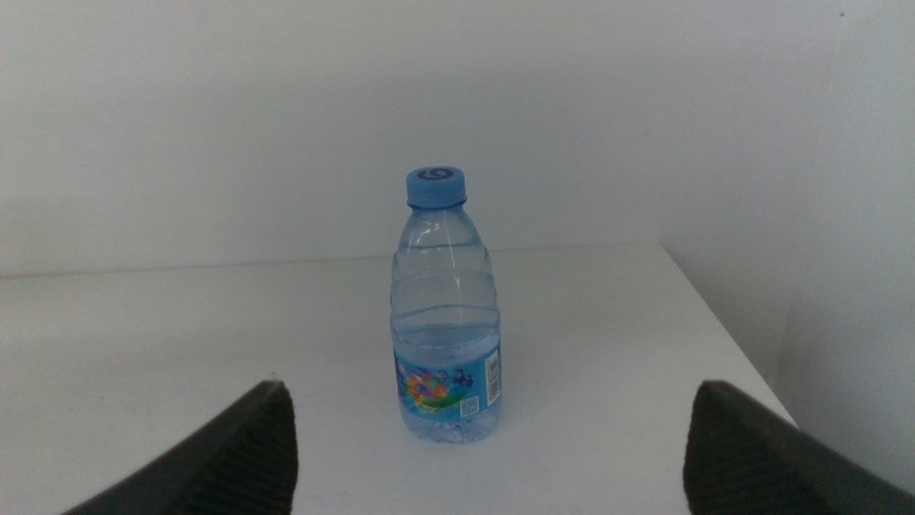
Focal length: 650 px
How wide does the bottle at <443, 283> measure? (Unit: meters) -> ~0.06 meters
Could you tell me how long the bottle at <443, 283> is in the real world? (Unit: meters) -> ~0.17 meters
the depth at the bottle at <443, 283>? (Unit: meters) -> ~0.36 meters
